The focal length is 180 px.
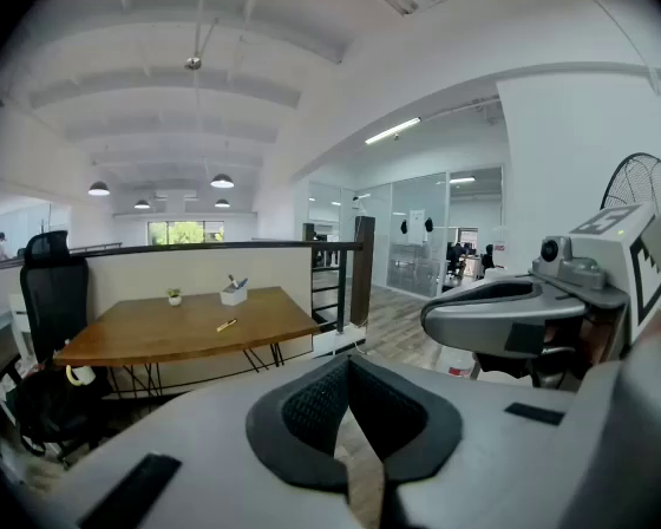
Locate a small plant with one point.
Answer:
(174, 299)

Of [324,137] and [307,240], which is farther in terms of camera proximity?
[307,240]

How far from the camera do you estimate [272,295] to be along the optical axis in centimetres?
96.9

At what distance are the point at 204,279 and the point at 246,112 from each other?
152.99 inches

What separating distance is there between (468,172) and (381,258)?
2451mm

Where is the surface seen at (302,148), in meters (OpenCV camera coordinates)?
(-0.491, -1.943, 2.685)

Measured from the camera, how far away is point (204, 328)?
566 millimetres

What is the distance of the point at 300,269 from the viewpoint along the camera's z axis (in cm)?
127.7

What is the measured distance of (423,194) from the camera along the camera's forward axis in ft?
9.742

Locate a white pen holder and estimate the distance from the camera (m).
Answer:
(235, 294), 0.803 m

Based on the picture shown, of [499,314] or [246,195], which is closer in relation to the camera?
[499,314]

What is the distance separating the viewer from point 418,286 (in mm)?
3221

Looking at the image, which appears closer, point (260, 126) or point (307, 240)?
point (307, 240)

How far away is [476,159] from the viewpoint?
6.803 ft

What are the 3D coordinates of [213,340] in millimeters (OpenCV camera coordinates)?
(-382, 242, 501)

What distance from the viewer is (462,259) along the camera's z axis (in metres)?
4.768

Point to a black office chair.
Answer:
(52,296)

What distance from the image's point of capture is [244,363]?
3.986 ft

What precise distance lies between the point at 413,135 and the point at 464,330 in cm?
411.1

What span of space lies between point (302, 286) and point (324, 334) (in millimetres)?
656
